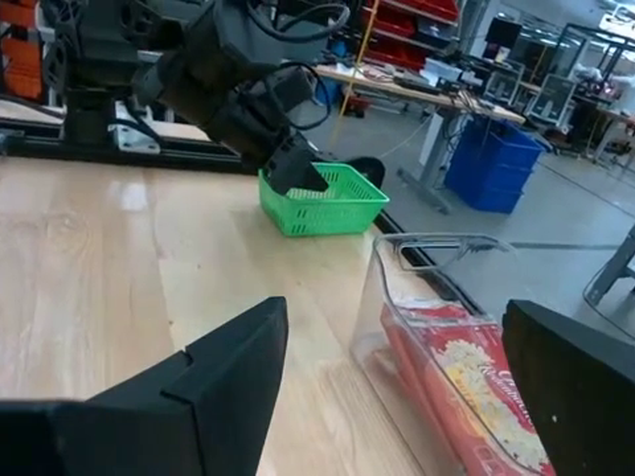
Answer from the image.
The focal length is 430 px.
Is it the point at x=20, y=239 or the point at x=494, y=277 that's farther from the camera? the point at x=494, y=277
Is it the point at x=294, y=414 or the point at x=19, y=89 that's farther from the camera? the point at x=19, y=89
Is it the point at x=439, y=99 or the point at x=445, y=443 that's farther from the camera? the point at x=439, y=99
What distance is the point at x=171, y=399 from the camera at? 5.9 cm
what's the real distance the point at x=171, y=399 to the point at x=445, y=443 27.9 cm
